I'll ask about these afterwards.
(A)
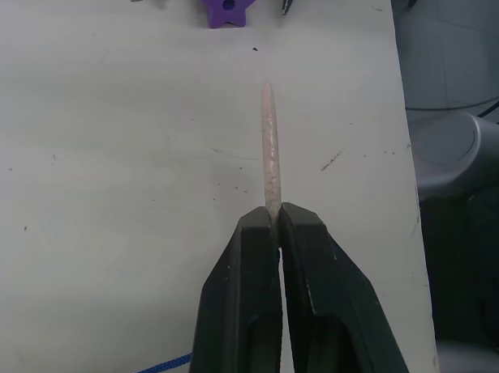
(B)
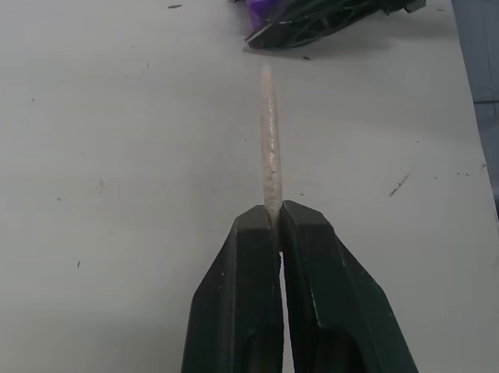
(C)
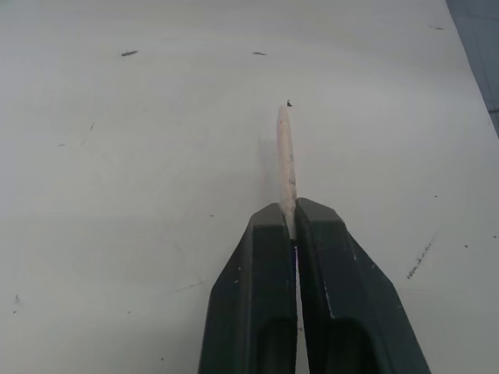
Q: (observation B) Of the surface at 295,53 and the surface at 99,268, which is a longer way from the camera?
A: The surface at 295,53
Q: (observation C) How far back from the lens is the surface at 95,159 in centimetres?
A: 13.2 cm
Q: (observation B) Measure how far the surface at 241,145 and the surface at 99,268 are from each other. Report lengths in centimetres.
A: 7.7 cm
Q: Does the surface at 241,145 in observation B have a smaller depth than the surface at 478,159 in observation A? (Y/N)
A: Y
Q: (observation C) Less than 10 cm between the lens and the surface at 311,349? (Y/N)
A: Y
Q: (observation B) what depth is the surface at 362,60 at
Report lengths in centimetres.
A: 19.3 cm
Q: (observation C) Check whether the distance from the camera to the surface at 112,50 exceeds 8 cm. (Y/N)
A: Y
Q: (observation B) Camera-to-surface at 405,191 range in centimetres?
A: 15.9 cm
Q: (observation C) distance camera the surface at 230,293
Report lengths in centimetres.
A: 6.6 cm
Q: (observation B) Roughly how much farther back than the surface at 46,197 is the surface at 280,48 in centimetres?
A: 4.2 cm
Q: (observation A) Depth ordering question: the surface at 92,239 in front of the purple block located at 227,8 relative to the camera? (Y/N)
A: Y
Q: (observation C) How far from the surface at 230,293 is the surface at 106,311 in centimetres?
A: 5.9 cm
